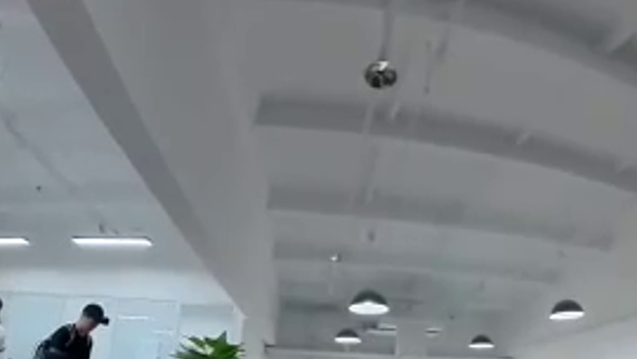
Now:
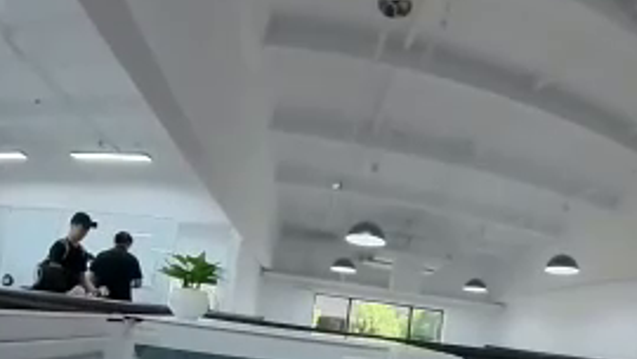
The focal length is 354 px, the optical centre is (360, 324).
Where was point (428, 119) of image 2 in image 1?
[418, 184]
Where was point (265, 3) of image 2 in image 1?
[255, 85]
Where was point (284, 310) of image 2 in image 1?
out of view
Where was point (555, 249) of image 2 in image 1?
[556, 296]
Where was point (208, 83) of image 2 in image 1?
[206, 164]
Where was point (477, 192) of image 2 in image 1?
[473, 250]
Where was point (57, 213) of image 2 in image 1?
[61, 299]
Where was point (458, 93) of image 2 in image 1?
[445, 156]
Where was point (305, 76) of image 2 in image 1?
[297, 154]
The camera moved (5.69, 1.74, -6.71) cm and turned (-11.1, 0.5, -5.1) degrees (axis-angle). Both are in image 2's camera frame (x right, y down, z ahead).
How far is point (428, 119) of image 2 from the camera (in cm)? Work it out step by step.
In image 1: (418, 184)
Lens distortion: too large to triangulate
Depth ~ 374.7 cm
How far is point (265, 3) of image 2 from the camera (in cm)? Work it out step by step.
In image 1: (255, 85)
Lens distortion: too large to triangulate
Depth ~ 234.2 cm
